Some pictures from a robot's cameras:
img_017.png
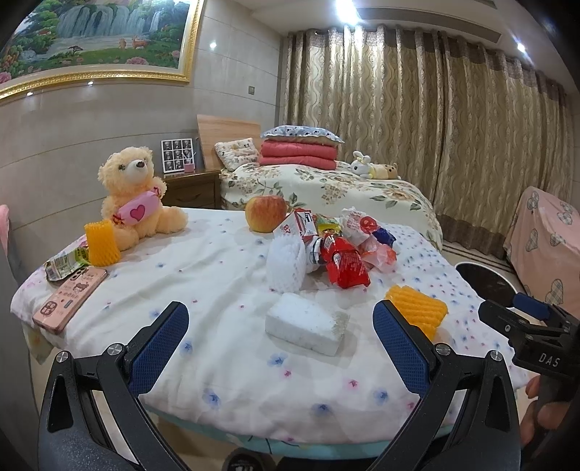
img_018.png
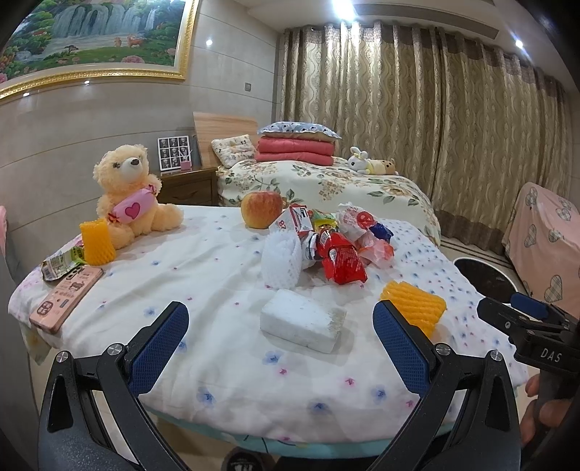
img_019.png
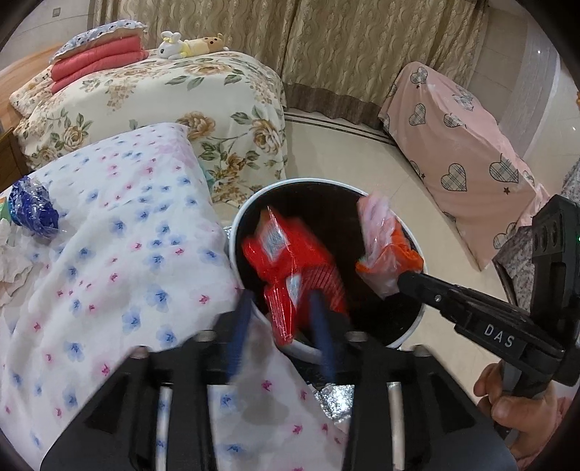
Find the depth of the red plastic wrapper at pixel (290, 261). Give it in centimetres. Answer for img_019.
14 centimeters

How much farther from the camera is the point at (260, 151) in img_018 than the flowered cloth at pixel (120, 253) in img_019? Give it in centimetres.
140 centimeters

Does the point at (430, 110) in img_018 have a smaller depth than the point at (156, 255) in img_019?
No

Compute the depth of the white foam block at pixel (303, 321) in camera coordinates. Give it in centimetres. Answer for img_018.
20 centimeters

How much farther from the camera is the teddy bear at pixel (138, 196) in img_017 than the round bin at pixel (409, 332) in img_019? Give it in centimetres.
22 centimeters

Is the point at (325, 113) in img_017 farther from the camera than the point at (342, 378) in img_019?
Yes

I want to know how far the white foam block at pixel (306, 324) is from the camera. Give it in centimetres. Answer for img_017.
20 centimeters

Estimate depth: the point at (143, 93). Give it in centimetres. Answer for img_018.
110 centimeters

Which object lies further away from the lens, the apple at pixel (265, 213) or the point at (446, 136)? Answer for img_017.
The point at (446, 136)

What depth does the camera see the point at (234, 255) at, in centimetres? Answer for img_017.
37 centimeters

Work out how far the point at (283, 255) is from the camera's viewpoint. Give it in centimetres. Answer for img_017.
29 centimeters

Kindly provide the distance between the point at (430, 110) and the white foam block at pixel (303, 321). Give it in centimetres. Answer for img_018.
229 centimeters

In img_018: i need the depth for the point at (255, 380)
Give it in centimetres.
16 centimeters

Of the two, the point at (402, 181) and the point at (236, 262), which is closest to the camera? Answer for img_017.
The point at (236, 262)

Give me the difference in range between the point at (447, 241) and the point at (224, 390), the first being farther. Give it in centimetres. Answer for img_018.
151 centimeters

